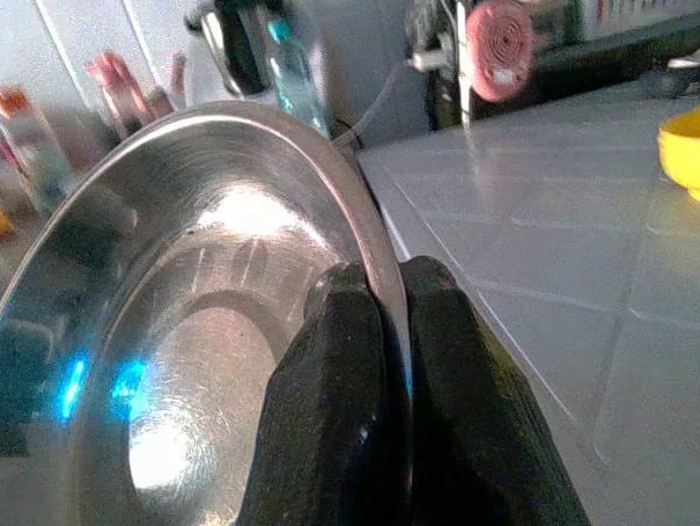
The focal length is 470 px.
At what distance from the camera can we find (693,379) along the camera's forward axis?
0.686 ft

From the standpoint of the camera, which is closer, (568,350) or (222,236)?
(222,236)

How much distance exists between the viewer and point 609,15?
2.514 ft

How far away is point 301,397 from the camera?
0.061 meters

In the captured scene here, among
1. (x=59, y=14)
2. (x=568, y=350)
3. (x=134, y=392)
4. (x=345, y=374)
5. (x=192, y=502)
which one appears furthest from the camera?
(x=59, y=14)

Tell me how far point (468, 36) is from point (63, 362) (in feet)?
2.461

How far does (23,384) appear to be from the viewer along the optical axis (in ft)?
0.512

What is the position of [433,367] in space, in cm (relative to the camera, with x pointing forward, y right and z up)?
(6.3, 1.1, -1.4)

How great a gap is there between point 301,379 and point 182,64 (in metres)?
1.178

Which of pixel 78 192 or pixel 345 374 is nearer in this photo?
pixel 345 374

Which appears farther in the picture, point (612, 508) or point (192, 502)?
point (612, 508)

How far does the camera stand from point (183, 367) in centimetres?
15.2

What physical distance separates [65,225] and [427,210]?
1.195 feet

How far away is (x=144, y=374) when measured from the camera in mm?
161

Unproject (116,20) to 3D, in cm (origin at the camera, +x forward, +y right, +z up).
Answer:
(103.3, -51.6, 53.5)

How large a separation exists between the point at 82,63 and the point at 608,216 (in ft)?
3.756

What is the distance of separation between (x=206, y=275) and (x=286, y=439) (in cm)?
11.1

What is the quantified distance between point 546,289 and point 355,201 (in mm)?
246

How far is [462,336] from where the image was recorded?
0.067 meters

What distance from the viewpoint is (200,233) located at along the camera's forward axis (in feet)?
0.531

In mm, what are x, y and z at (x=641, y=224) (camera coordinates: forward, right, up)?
(348, 220, 29)

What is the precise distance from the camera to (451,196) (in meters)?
0.497

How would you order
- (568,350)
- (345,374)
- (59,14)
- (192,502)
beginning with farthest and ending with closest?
(59,14)
(568,350)
(192,502)
(345,374)
